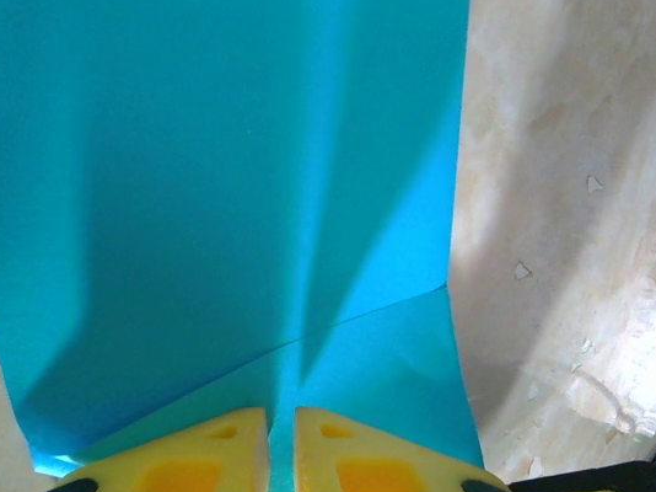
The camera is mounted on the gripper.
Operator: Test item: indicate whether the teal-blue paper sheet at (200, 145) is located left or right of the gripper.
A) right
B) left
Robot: B
